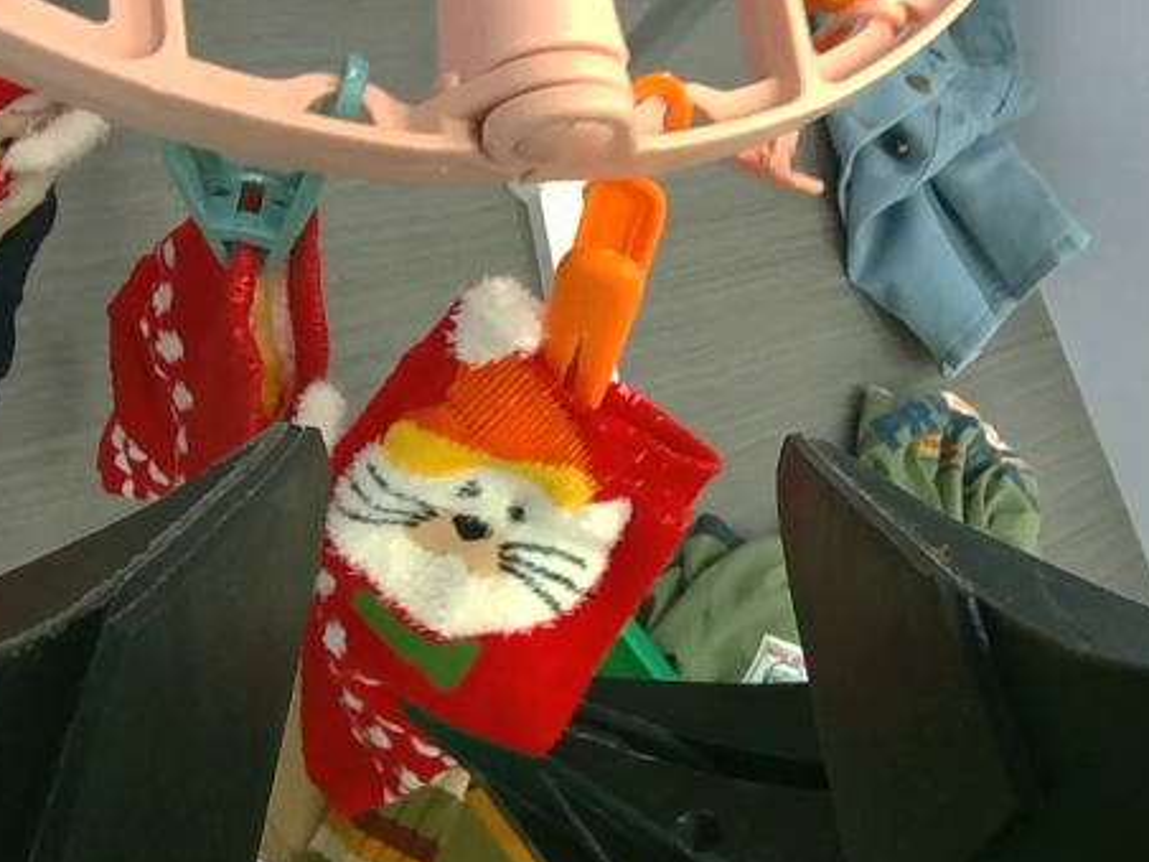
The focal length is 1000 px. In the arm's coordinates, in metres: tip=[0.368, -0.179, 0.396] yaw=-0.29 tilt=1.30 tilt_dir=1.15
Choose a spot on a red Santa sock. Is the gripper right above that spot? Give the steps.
Red Santa sock: at (507, 517)
Spot straight below the gripper: (430, 517)
Error right in the picture ≈ 0.015 m
Error up in the picture ≈ 0.001 m
Picture right, in the arm's axes = (cos(yaw), sin(yaw)) = (cos(-0.29), sin(-0.29)) = (0.958, -0.286)
Picture up, in the arm's axes = (-sin(yaw), cos(yaw)) = (0.286, 0.958)
Move = error right × picture right + error up × picture up = 0.015 × (0.958, -0.286) + 0.001 × (0.286, 0.958) = (0.015, -0.003) m
Goal = tip + move = (0.368, -0.179) + (0.015, -0.003) = (0.383, -0.182) m
Length of the move = √(0.015² + (-0.003)²) = 0.015 m
Lined up (within 0.02 m)? 0.015 < 0.02, so yes
